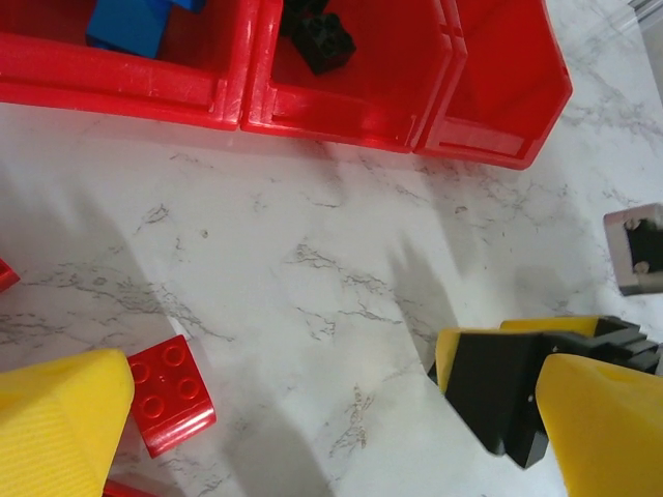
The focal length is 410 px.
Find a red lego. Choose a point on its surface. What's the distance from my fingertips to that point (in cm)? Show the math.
Where the fingertips would meet: pixel (334, 373), depth ≈ 9.5 cm
Red lego: pixel (171, 408), depth ≈ 17.8 cm
Ahead = object depth - fingertip depth = 17.8 - 9.5 = 8.3 cm
Right of the fingertips ≈ -7.1 cm
Down from the fingertips ≈ 4.2 cm
Distance = √(ahead² + right² + down²) = √(8.3² + (-7.1)² + 4.2²) = 11.7 cm
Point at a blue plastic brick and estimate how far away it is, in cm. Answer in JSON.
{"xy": [130, 26], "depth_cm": 20.2}
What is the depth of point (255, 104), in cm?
21.5
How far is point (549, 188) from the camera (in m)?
0.39
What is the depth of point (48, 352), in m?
0.18
